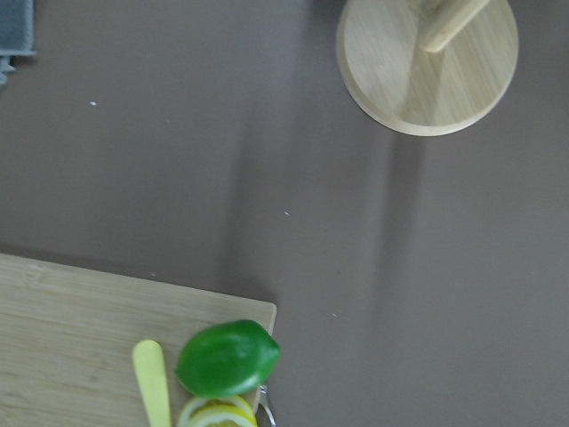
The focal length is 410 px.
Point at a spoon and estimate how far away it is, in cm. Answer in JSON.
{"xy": [148, 364], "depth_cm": 30.3}
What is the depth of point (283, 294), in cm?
33.3
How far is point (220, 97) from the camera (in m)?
0.338
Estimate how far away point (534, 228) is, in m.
0.341
